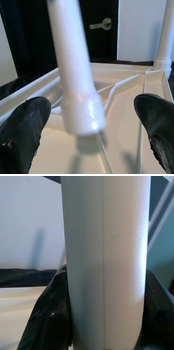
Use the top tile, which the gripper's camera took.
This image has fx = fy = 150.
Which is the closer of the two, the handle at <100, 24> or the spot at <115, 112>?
It looks like the spot at <115, 112> is nearer.
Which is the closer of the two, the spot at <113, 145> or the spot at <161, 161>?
It looks like the spot at <161, 161> is nearer.
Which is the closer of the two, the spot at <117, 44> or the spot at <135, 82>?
It looks like the spot at <135, 82> is nearer.
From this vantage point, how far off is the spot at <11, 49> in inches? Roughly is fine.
About 37 inches.
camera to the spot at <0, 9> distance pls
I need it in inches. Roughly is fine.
33 inches or so.
